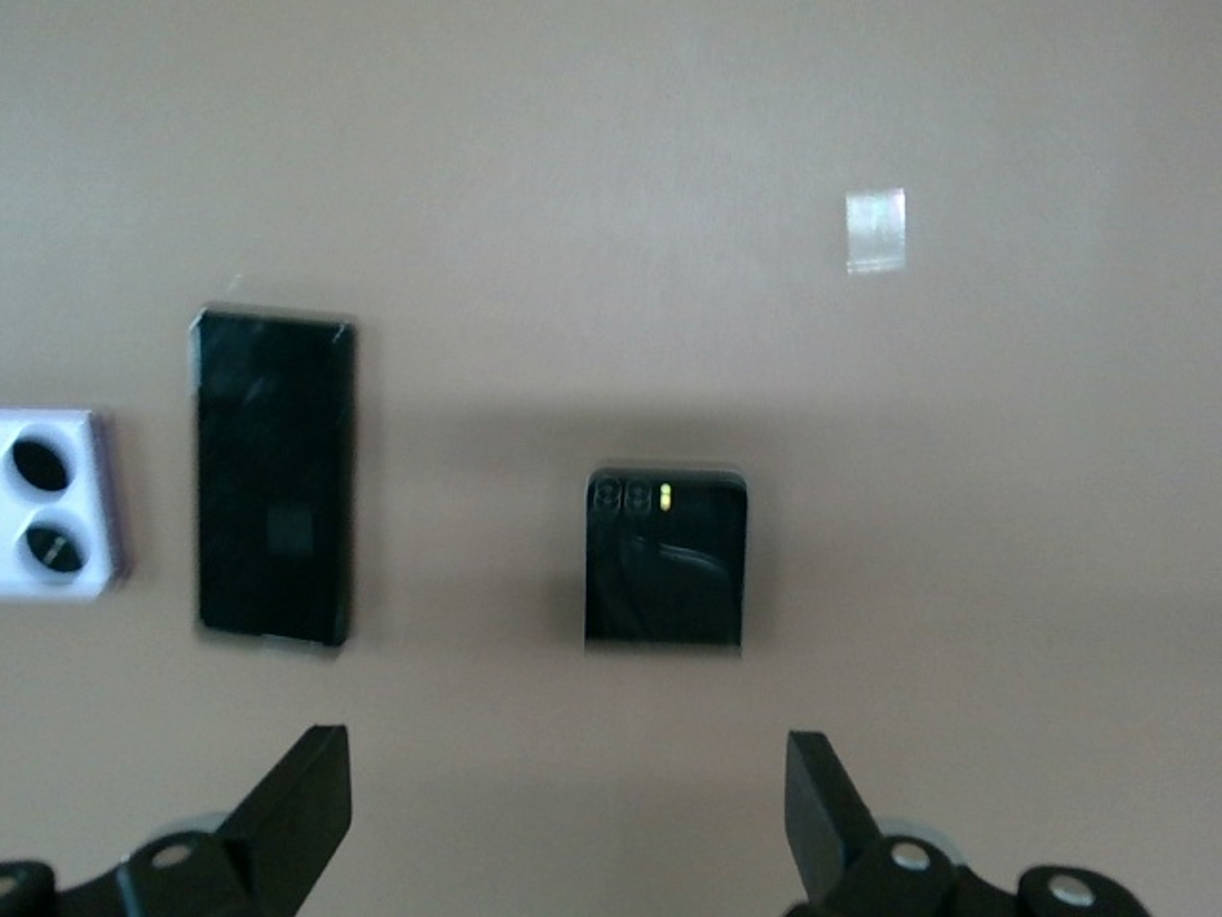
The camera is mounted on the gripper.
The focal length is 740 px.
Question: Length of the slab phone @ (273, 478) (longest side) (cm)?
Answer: 15.1 centimetres

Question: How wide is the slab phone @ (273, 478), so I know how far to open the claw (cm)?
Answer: 7.2 centimetres

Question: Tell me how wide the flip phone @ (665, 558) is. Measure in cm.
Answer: 6.9 centimetres

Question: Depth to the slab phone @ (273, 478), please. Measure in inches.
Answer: 13.1 inches

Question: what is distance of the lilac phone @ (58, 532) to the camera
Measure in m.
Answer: 0.342 metres

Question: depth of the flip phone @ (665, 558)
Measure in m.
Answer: 0.321 metres

